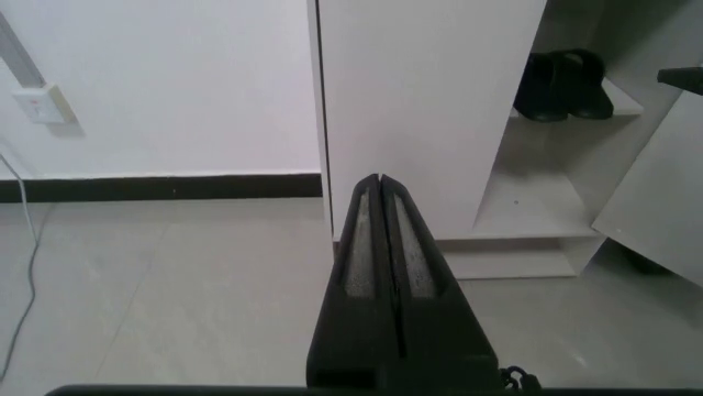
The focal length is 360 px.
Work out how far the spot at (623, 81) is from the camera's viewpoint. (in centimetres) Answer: Around 48.7 centimetres
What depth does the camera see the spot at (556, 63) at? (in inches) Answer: Around 18.6 inches
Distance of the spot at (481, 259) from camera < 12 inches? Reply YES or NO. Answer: NO
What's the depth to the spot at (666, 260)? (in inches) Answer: Around 19.2 inches
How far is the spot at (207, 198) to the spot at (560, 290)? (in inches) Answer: Around 27.5 inches
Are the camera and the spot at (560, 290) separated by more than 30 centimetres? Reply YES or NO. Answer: YES
